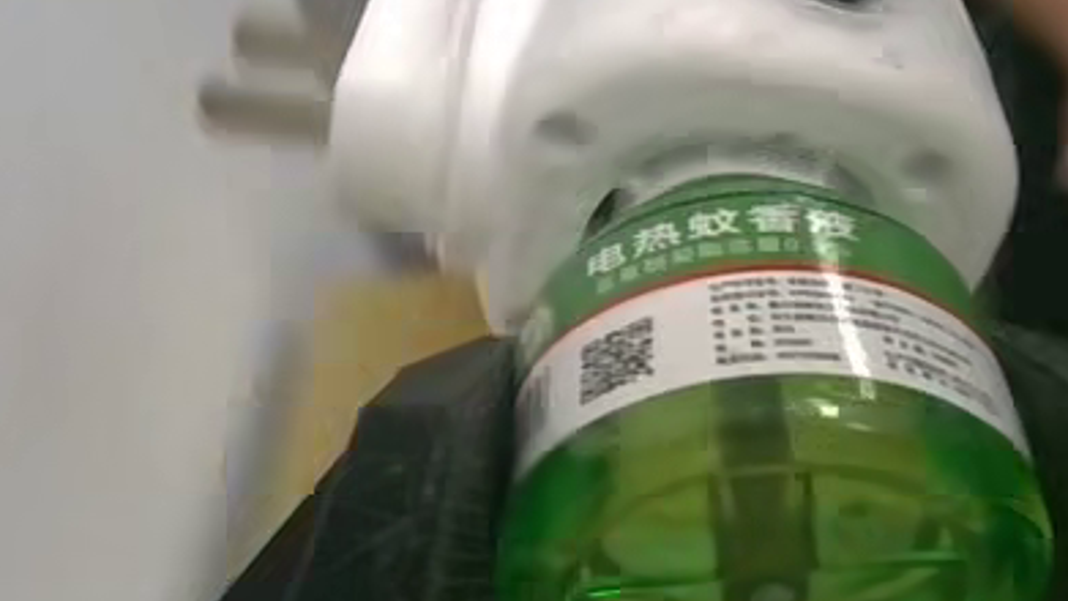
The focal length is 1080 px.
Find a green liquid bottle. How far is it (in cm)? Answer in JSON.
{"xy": [692, 577], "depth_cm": 7.8}
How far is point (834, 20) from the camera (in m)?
0.10
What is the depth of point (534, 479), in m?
0.08
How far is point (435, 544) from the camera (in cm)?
6.5
